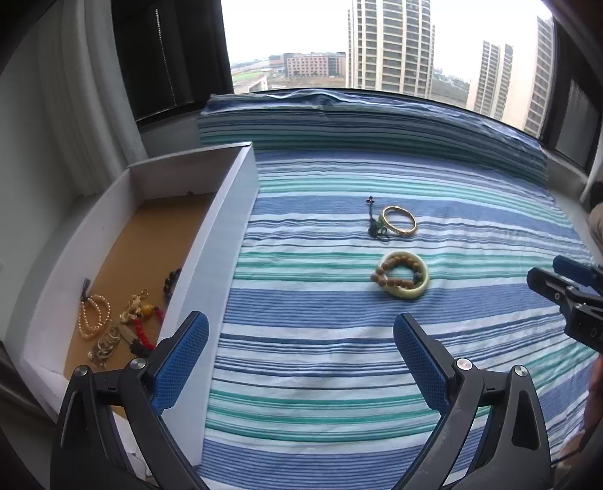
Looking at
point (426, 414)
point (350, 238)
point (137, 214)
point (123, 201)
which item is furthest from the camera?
point (137, 214)

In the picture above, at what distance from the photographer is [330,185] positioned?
44.6 cm

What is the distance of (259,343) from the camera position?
253mm

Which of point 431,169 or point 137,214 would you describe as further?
point 431,169

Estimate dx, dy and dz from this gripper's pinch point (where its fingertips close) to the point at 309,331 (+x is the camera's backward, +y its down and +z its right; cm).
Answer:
(-12.9, 6.2, 1.1)

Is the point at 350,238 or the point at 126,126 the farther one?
the point at 126,126

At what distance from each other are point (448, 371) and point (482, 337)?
0.26 meters

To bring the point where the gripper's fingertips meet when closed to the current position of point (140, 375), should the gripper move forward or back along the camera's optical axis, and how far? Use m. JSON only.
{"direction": "back", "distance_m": 0.074}

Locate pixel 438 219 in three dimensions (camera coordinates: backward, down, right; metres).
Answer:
(-0.371, -0.053, 0.254)

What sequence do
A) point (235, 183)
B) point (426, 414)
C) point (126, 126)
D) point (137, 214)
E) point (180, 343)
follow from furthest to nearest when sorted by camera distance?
point (126, 126) → point (137, 214) → point (235, 183) → point (426, 414) → point (180, 343)

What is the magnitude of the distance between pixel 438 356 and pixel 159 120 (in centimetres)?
89.6

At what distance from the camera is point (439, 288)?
27.8 cm

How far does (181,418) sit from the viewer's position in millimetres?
146

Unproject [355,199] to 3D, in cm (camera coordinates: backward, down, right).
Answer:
(-41.4, -9.0, 10.2)

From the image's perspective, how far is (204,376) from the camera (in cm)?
20.7

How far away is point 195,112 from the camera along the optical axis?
22.81 inches

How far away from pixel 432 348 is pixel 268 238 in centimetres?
30.7

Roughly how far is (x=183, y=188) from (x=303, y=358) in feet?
1.36

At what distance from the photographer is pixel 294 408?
0.661 ft

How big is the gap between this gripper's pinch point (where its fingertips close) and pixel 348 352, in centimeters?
14.4

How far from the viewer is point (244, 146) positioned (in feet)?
1.24

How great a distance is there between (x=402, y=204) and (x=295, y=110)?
34.5cm

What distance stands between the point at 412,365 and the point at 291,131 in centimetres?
57.5

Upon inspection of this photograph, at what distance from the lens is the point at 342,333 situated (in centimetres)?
25.6

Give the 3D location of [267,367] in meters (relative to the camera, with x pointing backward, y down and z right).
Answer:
(-0.233, 0.132, -0.037)

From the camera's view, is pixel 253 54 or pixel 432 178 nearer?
pixel 432 178

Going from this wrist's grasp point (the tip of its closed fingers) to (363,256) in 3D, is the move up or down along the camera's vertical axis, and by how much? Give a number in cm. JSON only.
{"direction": "up", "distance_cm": 2.3}
